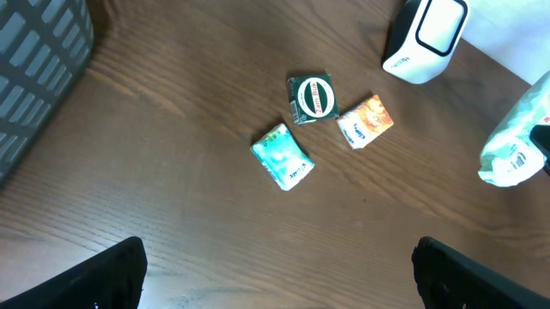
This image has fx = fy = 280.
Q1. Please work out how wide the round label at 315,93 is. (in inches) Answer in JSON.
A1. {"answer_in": 2.1}

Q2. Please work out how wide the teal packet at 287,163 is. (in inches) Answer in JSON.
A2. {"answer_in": 2.0}

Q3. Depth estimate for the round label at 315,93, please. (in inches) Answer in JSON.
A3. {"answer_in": 15.4}

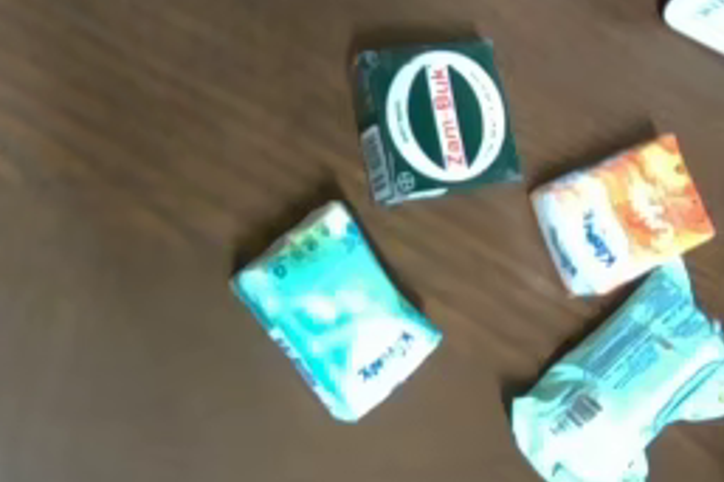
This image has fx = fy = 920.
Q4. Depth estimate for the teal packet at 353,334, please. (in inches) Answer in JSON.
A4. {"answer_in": 14.2}

